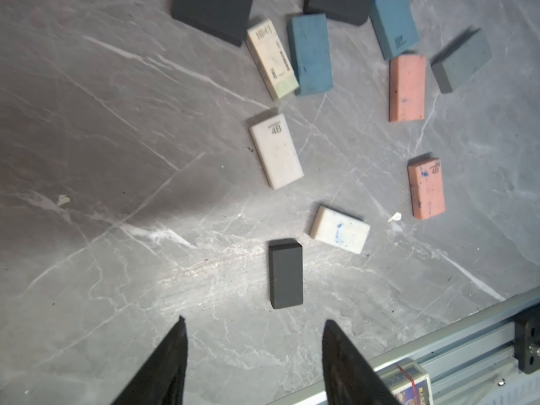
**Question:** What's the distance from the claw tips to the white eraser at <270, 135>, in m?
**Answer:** Looks like 0.113 m.

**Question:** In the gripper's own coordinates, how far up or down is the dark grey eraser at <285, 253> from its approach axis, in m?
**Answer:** It's 0.030 m down.

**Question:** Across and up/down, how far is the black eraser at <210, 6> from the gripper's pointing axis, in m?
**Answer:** The gripper should go 0.028 m left and 0.117 m up.

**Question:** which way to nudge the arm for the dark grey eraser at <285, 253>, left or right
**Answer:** That's right.

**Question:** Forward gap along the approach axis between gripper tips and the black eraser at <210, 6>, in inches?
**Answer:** Something like 4.5 in.

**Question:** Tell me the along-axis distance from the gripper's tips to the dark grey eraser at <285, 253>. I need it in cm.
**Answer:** Around 8.2 cm forward.

